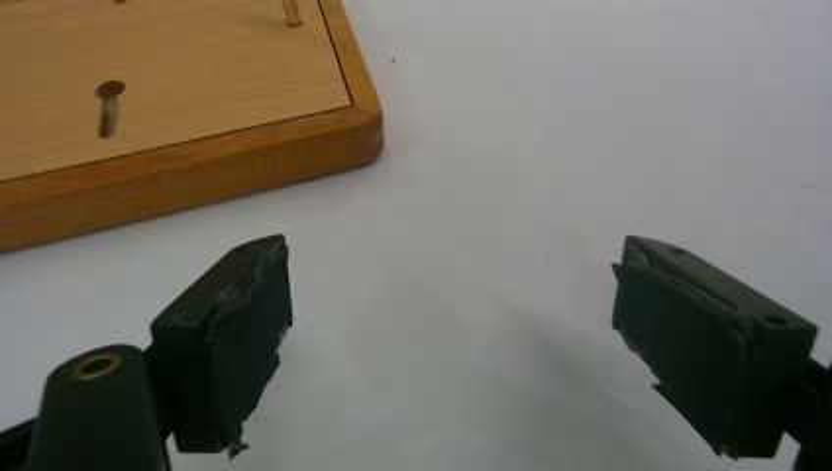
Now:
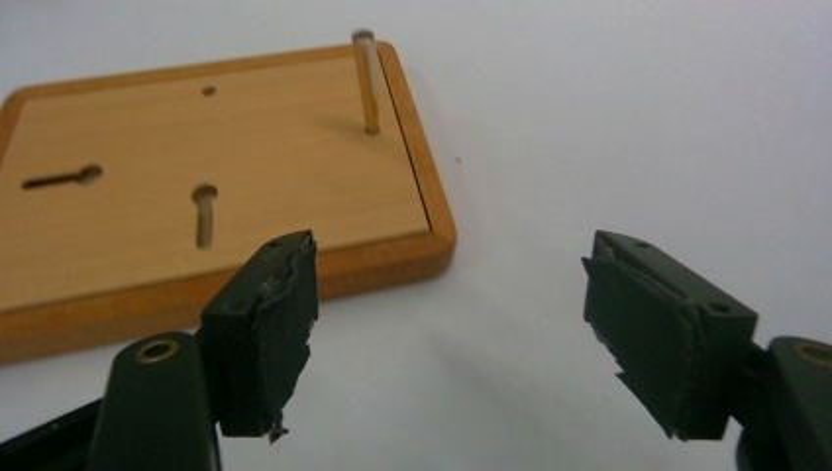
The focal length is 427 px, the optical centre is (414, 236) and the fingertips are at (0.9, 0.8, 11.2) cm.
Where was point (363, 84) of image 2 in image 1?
out of view
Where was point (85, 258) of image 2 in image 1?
out of view
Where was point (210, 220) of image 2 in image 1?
[116, 113]
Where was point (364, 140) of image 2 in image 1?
[285, 33]
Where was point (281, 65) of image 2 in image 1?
out of view
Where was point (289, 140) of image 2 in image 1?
[205, 37]
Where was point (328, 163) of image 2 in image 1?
[246, 55]
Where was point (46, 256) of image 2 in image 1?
out of view
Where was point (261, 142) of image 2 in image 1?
[175, 41]
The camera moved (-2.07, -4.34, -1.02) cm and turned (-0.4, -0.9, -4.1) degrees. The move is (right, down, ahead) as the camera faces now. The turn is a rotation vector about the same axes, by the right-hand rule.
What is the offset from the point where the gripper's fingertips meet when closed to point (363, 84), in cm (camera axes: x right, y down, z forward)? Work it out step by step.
Match in image 1: out of view, so can't triangulate
Depth ≈ 16.5 cm
Right of the camera = (x - centre x) * depth / focal length = (363 - 414) * 16.5 / 427 = -2.0 cm
Down from the camera = (y - centre y) * depth / focal length = (84 - 236) * 16.5 / 427 = -5.9 cm
Offset = (right, down, depth) - fingertips = (-2.0, -5.9, 16.5) - (0.9, 0.8, 11.2) = (-2.9, -6.7, 5.3) cm
Between the fingers? no
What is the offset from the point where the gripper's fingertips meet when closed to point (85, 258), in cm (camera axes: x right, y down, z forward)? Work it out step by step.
Match in image 1: out of view, so can't triangulate
Depth ≈ 14.3 cm
Right of the camera = (x - centre x) * depth / focal length = (85 - 414) * 14.3 / 427 = -11.0 cm
Down from the camera = (y - centre y) * depth / focal length = (258 - 236) * 14.3 / 427 = 0.7 cm
Offset = (right, down, depth) - fingertips = (-11.0, 0.7, 14.3) - (0.9, 0.8, 11.2) = (-11.9, -0.1, 3.1) cm
Between the fingers? no
